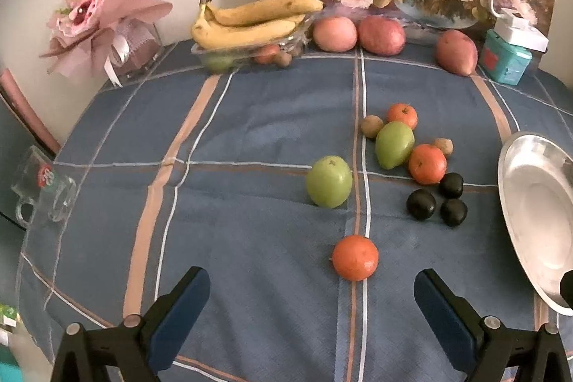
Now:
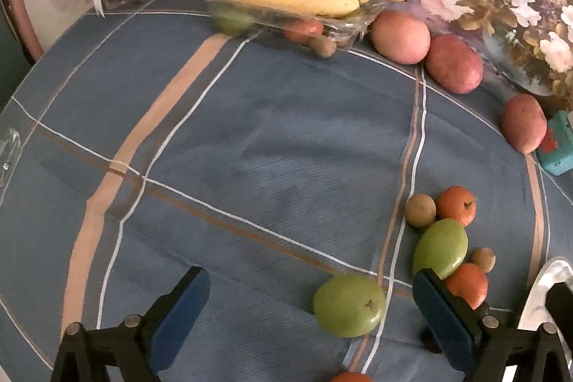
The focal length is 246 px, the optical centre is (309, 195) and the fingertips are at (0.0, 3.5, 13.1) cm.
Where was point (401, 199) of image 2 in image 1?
[358, 125]
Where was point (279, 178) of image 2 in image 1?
[272, 136]
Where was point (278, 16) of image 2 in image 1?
[248, 49]
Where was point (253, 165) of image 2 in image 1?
[255, 134]
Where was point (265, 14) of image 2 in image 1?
[239, 51]
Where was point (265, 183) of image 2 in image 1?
[264, 142]
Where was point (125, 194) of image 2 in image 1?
[176, 174]
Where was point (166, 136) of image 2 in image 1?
[196, 137]
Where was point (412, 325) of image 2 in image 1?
[396, 202]
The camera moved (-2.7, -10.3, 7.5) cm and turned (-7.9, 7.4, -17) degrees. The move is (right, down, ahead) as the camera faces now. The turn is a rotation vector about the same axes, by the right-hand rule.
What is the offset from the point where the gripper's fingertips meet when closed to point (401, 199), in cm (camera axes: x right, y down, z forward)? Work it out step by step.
Match in image 1: (358, 125)
Lens distortion: small
Without the rotation = (358, 125) rotated by (7.9, -7.4, 17) degrees = (351, 103)
Shift in y = 103 - 199 = -96 px
Pixels from centre = 103 - 195 = -92 px
Depth = (focal length * move down - pixels from centre * move ahead) / shift = (246 * (-10.3) - (-92) * 7.5) / (-96) = (-2533.8 - (-690)) / (-96) = -1843.8 / (-96) = 19.2 cm
Right of the camera ~ 7.6 cm
Down from the camera ~ 0.4 cm
From the fingertips = (right, down, depth) - fingertips = (7.6, 0.4, 19.2) - (0.0, 3.5, 13.1) = (7.6, -3.1, 6.1) cm
If I closed now, would that point be between the fingertips? no
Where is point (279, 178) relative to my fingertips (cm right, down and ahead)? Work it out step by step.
Match in image 1: (272, 136)
Lens distortion: small
Without the rotation = (272, 136) rotated by (7.9, -7.4, 17) degrees = (262, 83)
Shift in y = 83 - 178 = -95 px
Pixels from centre = 83 - 195 = -112 px
Depth = (focal length * move down - pixels from centre * move ahead) / shift = (246 * (-10.3) - (-112) * 7.5) / (-95) = (-2533.8 - (-840)) / (-95) = -1693.8 / (-95) = 17.8 cm
Right of the camera = (x - centre x) * depth / focal length = (279 - 309) * 17.8 / 246 = -2.2 cm
Down from the camera = (y - centre y) * depth / focal length = (178 - 195) * 17.8 / 246 = -1.2 cm
From the fingertips = (right, down, depth) - fingertips = (-2.2, -1.2, 17.8) - (0.0, 3.5, 13.1) = (-2.2, -4.7, 4.7) cm
If I closed now, would that point be between the fingertips? no
